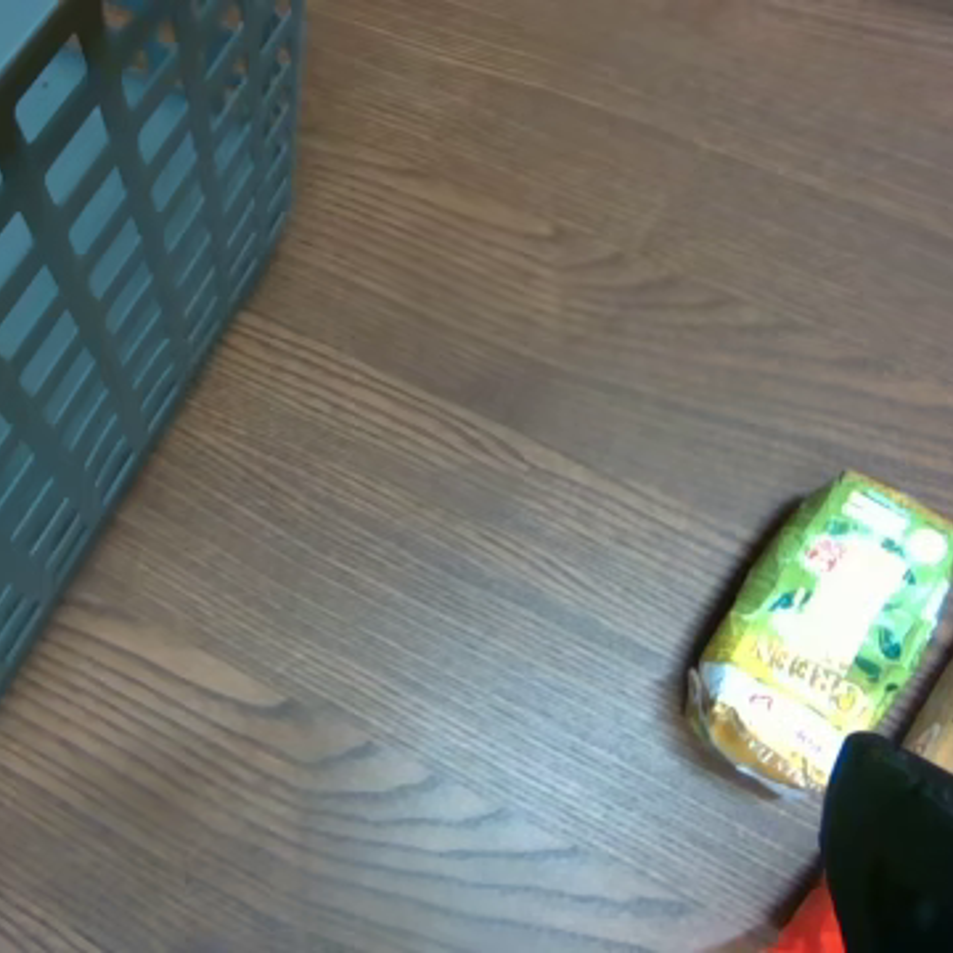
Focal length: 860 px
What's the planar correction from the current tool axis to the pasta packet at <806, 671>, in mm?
181 millimeters to the right and 149 millimeters down.

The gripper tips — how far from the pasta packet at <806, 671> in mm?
About 311 millimeters.

